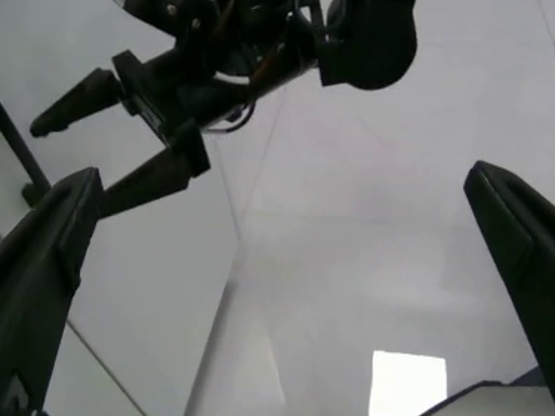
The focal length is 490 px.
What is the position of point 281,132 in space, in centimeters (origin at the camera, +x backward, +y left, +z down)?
(-131.1, -0.7, -20.2)

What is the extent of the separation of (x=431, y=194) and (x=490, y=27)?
2.403 ft

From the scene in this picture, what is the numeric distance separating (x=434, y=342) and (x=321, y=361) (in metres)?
0.203

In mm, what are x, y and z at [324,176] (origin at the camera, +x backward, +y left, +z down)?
(-1178, -110, -74)

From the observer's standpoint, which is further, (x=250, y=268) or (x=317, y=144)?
(x=317, y=144)

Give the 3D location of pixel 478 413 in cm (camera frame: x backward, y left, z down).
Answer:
(-57.0, -23.1, 23.8)

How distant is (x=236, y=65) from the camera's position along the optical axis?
1.209 feet

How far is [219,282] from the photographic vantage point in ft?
2.818

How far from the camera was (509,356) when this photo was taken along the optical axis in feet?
2.781

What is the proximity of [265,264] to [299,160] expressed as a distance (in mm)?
320

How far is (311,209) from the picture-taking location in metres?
1.115

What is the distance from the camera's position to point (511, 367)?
0.833 m

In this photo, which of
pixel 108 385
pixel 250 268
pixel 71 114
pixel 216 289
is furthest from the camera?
pixel 250 268

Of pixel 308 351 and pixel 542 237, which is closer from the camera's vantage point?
pixel 542 237

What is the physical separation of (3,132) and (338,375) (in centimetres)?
69.6

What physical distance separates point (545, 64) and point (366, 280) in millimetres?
862

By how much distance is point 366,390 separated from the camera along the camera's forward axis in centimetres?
83.6

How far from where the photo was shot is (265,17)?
0.348m

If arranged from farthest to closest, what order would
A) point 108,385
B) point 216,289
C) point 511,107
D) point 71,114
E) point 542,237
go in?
point 511,107 > point 216,289 > point 108,385 > point 71,114 > point 542,237

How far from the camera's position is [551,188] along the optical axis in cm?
107.5

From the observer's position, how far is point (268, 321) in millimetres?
944

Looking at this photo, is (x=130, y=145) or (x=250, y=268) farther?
(x=250, y=268)

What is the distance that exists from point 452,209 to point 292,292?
0.394 m
